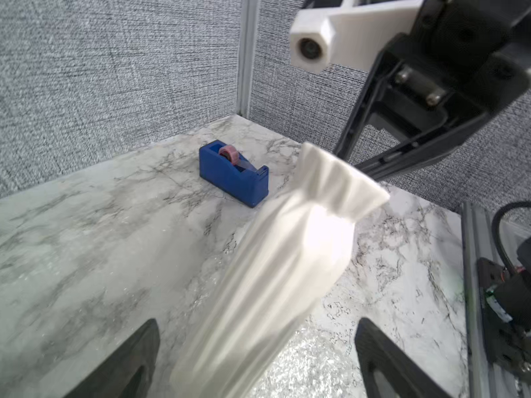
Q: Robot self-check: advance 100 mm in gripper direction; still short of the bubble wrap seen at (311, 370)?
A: No.
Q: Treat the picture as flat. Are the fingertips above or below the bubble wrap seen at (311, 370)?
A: Above.
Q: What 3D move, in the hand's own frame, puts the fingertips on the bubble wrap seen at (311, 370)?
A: Right: 6.7 cm, down: 18.6 cm, forward: 8.2 cm.
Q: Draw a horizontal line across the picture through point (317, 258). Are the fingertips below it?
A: Yes.
